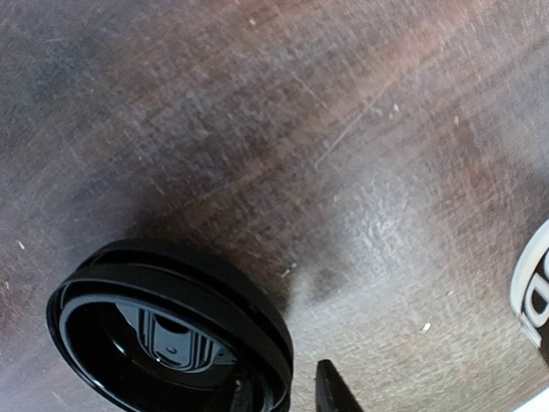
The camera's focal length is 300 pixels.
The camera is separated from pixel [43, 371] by 15 cm.
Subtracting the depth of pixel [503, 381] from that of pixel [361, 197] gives -3 cm.
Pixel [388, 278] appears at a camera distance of 11 cm.
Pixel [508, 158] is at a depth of 9 cm.
